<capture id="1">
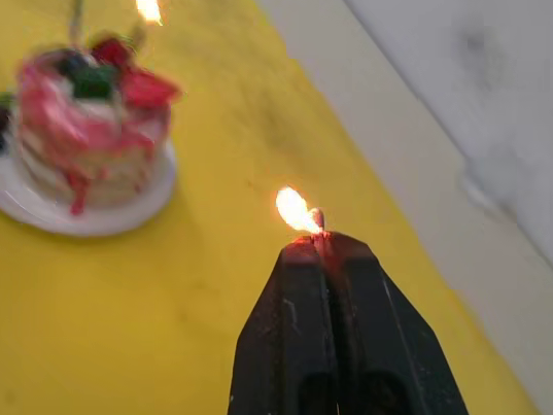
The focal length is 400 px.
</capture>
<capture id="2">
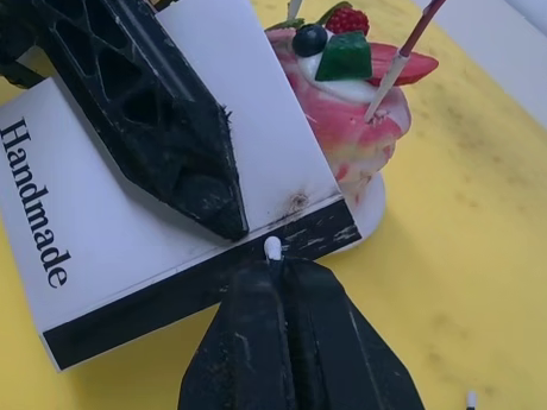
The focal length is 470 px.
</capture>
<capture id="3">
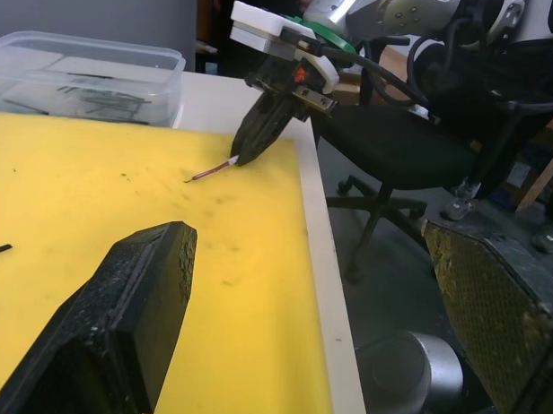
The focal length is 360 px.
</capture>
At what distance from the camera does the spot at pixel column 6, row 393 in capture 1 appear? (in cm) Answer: roughly 19 centimeters
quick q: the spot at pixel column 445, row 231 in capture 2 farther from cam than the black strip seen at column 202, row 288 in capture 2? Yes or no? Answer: yes
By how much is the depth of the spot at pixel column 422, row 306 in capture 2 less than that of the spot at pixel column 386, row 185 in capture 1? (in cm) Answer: 23 centimeters
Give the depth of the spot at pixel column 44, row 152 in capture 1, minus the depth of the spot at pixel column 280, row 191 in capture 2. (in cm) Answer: 10 centimeters
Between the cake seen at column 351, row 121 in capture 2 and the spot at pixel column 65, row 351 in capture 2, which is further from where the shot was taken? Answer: the cake seen at column 351, row 121 in capture 2
